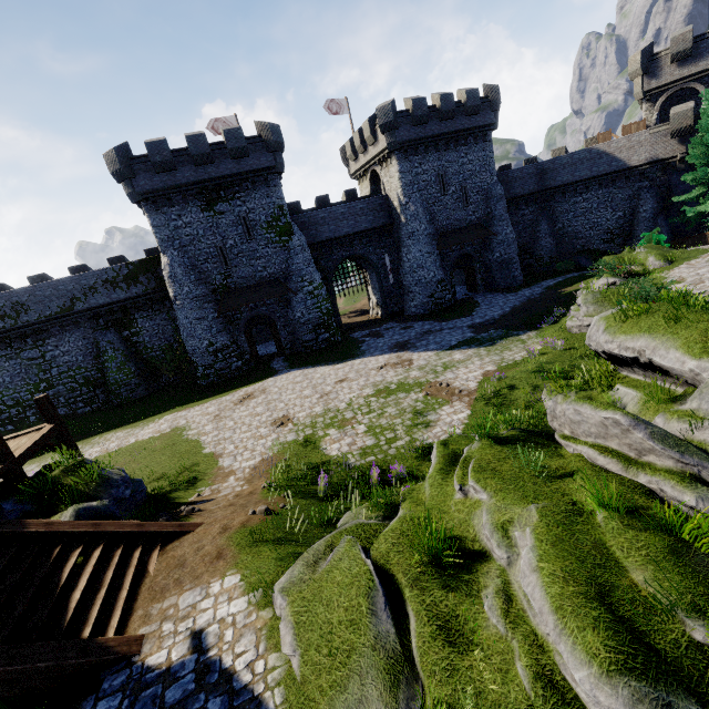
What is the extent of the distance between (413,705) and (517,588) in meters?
1.97

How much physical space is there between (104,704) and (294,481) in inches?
281

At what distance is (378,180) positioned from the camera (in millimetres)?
35781

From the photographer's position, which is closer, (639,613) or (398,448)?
(639,613)

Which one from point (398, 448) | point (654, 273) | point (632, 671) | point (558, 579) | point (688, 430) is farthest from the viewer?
point (654, 273)

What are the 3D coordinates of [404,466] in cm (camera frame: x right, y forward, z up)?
(165, 1161, -368)

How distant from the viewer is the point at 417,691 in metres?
4.43

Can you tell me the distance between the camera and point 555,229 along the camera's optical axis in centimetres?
3662

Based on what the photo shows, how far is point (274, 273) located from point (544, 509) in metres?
26.4

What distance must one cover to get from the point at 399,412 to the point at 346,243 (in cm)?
2206

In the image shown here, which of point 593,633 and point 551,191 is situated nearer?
point 593,633

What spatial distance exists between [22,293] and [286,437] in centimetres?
2459

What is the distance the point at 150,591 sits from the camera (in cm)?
712

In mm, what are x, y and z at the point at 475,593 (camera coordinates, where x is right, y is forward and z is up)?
(1778, 5195, -3499)

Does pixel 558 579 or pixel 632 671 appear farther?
pixel 558 579

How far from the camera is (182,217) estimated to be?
25.6 m

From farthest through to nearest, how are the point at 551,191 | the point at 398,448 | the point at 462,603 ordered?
the point at 551,191, the point at 398,448, the point at 462,603

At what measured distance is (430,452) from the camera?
1249 centimetres

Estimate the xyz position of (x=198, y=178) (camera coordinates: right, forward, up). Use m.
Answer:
(-10.96, 24.97, 12.37)

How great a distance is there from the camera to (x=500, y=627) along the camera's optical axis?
4.67m

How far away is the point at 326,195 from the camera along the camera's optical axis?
35.2m

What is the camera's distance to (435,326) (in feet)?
91.2

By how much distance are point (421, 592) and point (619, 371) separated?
10.4 meters
